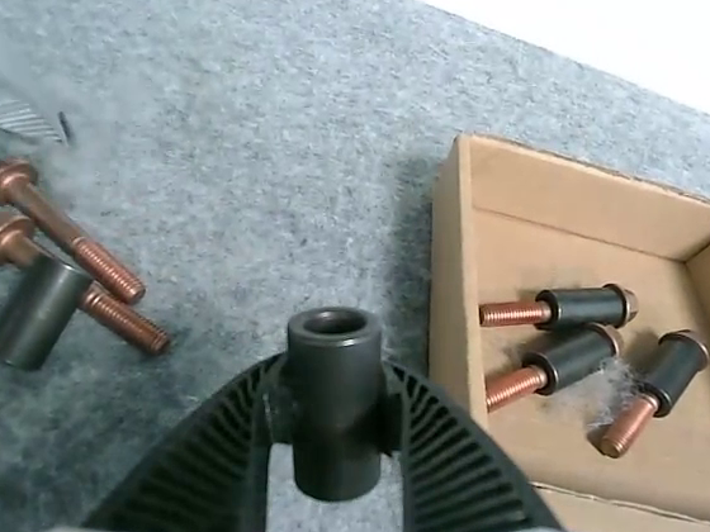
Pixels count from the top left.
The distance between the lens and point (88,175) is 23.3 cm.
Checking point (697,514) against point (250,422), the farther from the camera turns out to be point (697,514).
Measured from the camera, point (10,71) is 13.9 cm away.
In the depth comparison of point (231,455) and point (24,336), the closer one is point (231,455).
